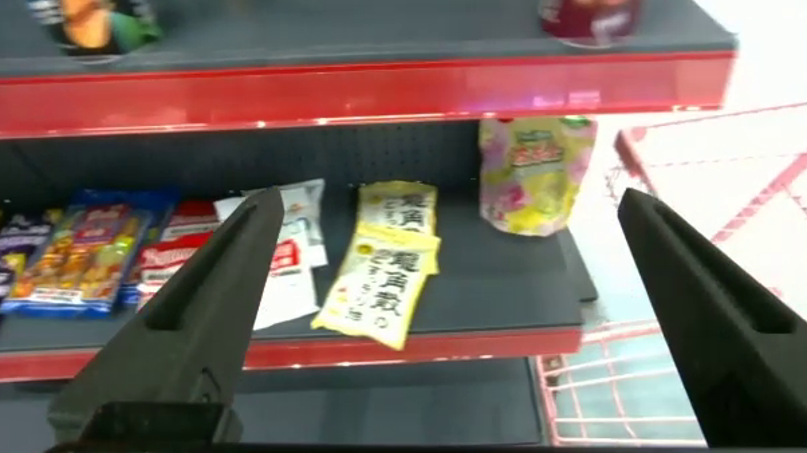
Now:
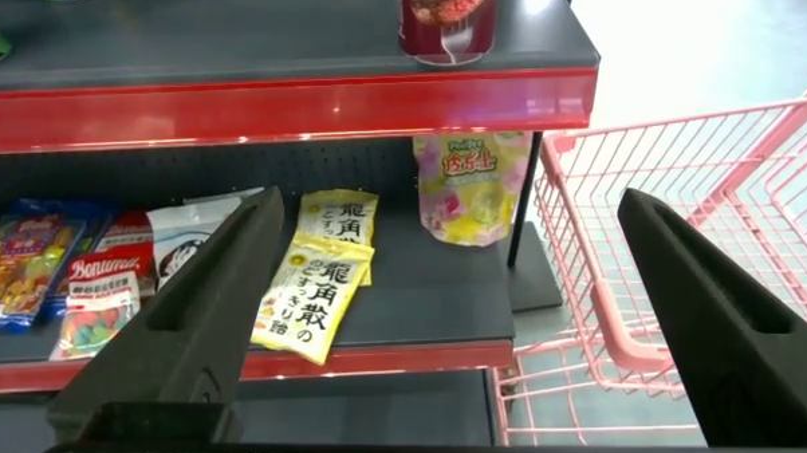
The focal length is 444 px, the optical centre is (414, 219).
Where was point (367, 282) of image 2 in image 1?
[436, 270]
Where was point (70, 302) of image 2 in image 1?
[145, 289]
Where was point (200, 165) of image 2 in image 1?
[263, 156]
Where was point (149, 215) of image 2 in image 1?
[215, 204]
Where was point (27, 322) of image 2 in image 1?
[105, 308]
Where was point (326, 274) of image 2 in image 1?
[394, 262]
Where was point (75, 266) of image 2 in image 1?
[146, 254]
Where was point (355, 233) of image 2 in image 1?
[419, 224]
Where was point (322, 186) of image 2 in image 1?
[381, 178]
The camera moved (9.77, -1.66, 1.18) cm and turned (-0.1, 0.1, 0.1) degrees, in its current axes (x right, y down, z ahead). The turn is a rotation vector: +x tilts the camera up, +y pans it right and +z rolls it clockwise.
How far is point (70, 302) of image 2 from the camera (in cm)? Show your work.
In image 1: (145, 289)
Lens distortion: small
Without the rotation = (145, 289) rotated by (0.1, -0.1, -0.1) degrees = (144, 289)
Parallax in x = 144 - 70 = 74 px
Pixels from centre = 144 - 414 = -270 px
Depth = (focal length · move right - pixels from centre · move ahead) / parallax = (444 · 9.77 - (-270) · 1.18) / 74 = (4337.88 - (-318.6)) / 74 = 4656.48 / 74 = 62.9 cm
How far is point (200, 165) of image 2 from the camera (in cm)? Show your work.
In image 1: (263, 156)
Lens distortion: small
Without the rotation = (263, 156) rotated by (0.1, -0.1, -0.1) degrees = (262, 155)
Parallax in x = 262 - 200 = 62 px
Pixels from centre = 262 - 414 = -152 px
Depth = (focal length · move right - pixels from centre · move ahead) / parallax = (444 · 9.77 - (-152) · 1.18) / 62 = (4337.88 - (-179.36)) / 62 = 4517.24 / 62 = 72.9 cm
